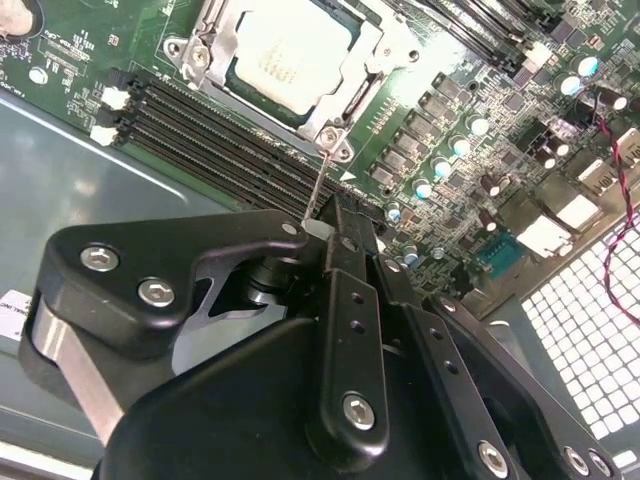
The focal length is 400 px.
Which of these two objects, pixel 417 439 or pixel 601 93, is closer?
pixel 417 439

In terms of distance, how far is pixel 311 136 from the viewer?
19.4 cm

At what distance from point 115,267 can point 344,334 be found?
4.4 cm

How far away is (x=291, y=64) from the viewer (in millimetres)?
175

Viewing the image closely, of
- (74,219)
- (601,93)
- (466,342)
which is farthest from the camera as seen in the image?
(74,219)

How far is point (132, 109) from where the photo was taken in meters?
0.186

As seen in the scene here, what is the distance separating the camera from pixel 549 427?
0.269 ft

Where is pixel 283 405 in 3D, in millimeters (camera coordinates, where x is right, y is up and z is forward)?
(-6, -28, 65)

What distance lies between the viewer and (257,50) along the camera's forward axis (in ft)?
0.565

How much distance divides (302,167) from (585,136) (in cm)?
14.2

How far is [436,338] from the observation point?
94 millimetres

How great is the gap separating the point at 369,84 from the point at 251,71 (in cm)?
5.4

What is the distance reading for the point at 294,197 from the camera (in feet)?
0.718

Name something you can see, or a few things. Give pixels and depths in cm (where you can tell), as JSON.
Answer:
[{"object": "silvery cpu cover", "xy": [215, 51], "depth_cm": 17.4}, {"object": "thin wire locking lever", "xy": [322, 172]}]

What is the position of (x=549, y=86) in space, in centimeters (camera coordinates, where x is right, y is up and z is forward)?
(10.8, 7.1, 18.3)

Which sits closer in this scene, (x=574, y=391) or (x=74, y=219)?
(x=574, y=391)

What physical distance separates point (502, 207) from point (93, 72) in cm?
21.9

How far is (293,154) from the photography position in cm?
20.6
